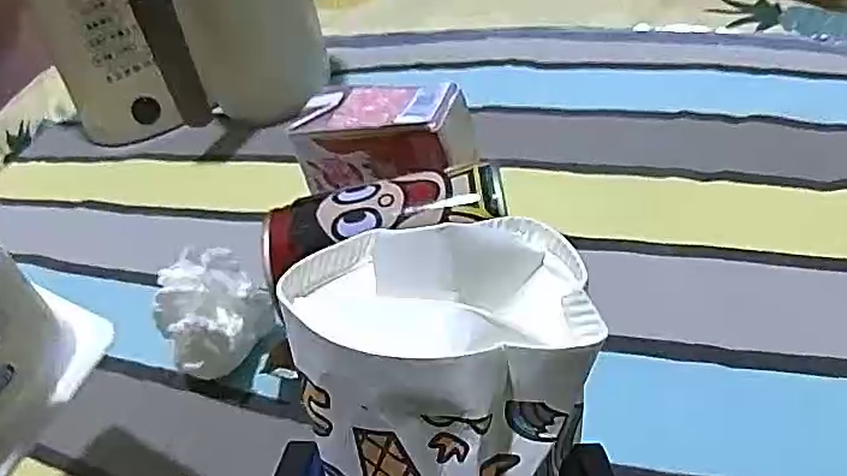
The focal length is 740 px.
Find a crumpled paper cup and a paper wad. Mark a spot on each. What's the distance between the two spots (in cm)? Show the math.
Crumpled paper cup: pixel (449, 448), depth ~ 8.8 cm
Paper wad: pixel (209, 310), depth ~ 24.8 cm
Offset across the image ~ 8.0 cm
Depth offset = 24.8 - 8.8 = 16.0 cm
Straight-line distance = sqrt(offset across the image**2 + depth offset**2) = sqrt(8.0**2 + 16.0**2) = 17.9 cm
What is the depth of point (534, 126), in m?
0.358
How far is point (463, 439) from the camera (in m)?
0.088
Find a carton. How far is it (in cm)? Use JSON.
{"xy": [383, 136], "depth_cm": 29.1}
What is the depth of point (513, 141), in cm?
35.1
